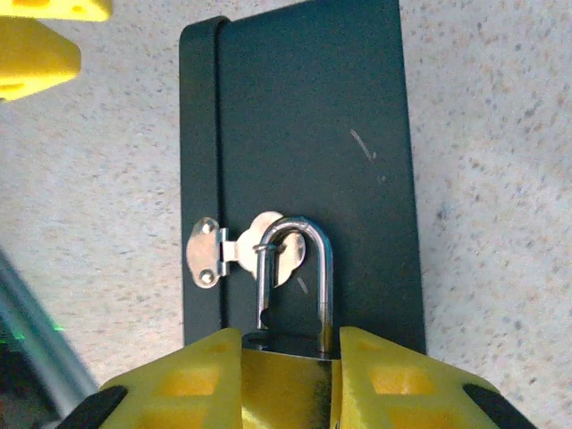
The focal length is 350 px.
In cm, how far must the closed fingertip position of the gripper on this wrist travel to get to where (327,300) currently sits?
1.6

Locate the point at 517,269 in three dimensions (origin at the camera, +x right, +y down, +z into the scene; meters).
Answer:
(0.127, 0.028, 0.192)

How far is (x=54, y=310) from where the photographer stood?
1.069 ft

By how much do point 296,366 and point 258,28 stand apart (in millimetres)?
107

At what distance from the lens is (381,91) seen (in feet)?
0.332

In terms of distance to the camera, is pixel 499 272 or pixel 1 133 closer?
pixel 499 272

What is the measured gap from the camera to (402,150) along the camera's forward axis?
9.8cm

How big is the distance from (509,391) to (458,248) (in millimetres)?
81

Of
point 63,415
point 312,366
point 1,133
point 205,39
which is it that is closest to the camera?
point 312,366

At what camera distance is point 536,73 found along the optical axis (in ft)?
0.634

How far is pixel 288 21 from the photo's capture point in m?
0.115

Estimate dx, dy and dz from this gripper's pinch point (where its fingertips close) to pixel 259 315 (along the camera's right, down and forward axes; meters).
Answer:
(-0.010, -0.006, 0.010)

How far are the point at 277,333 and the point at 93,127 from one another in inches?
12.02

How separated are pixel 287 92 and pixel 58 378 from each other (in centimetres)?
35.0

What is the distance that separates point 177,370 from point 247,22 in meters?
0.111

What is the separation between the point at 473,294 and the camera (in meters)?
0.199

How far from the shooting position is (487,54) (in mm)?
203

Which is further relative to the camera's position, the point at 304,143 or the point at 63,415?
the point at 63,415

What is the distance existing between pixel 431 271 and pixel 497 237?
4.1cm

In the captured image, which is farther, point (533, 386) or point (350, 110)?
point (533, 386)

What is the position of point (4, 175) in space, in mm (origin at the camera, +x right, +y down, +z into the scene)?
(-300, -45, 366)

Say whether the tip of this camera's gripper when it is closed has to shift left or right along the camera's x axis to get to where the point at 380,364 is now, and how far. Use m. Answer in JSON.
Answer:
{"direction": "right", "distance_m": 0.018}

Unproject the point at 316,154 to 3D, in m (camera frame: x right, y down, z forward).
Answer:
(0.009, -0.020, 0.107)

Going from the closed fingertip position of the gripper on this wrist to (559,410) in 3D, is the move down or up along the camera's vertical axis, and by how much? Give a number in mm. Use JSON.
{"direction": "down", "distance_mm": 66}

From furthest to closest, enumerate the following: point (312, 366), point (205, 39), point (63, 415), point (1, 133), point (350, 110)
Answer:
1. point (1, 133)
2. point (63, 415)
3. point (205, 39)
4. point (350, 110)
5. point (312, 366)

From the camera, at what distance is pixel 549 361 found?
184mm

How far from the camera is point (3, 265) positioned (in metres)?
0.358
